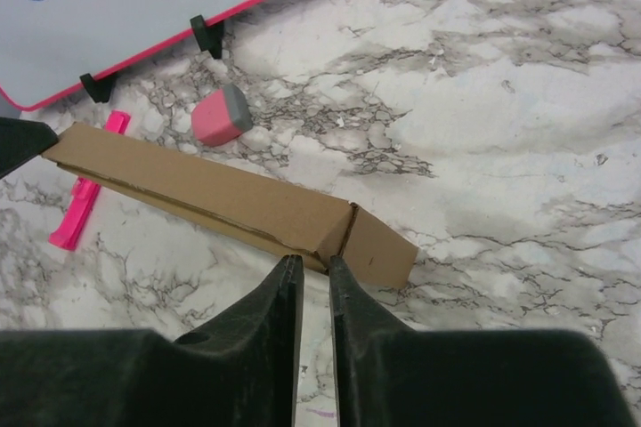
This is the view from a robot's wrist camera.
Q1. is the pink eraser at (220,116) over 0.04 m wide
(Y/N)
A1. Y.

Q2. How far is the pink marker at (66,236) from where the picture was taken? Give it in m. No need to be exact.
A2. 0.40 m.

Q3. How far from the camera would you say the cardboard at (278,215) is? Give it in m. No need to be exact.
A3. 0.17 m.

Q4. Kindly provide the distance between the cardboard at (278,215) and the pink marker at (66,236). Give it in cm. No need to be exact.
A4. 34 cm.

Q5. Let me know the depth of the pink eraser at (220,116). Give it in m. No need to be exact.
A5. 0.34 m.

